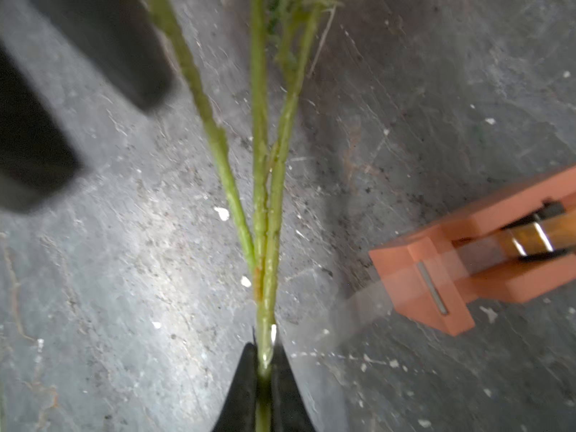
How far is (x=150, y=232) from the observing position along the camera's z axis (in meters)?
0.182

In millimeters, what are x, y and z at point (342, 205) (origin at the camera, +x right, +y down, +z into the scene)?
(40, -7, 187)

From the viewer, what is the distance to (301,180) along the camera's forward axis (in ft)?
0.623

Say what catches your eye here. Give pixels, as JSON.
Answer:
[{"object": "clear strip", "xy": [357, 310]}]

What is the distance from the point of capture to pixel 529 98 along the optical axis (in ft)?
0.669

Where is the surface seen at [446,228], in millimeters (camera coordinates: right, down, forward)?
(89, 6, 146)

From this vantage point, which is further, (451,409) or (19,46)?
(19,46)

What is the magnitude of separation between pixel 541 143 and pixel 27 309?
0.410 meters

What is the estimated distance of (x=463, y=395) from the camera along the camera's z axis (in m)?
0.168

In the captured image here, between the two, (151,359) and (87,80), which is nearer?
(151,359)

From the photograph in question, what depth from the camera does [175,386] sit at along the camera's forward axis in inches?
6.45

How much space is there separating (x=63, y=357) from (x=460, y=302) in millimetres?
260

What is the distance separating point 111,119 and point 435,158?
0.877 feet

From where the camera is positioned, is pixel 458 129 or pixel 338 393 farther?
pixel 458 129

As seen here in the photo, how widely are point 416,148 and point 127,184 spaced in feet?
0.761

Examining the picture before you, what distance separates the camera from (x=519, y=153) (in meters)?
0.196

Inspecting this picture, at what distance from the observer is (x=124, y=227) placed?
182 mm

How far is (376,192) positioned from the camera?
7.46 inches
